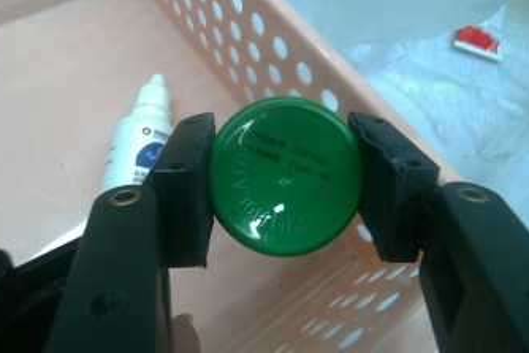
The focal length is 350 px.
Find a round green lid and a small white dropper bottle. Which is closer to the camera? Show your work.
Round green lid: pixel (287, 178), depth ≈ 8.0 cm
Small white dropper bottle: pixel (141, 141), depth ≈ 15.6 cm
Depths: 8.0 < 15.6
Closer: round green lid
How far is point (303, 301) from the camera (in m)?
0.16
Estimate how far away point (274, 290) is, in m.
0.16
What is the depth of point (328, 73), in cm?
11.9
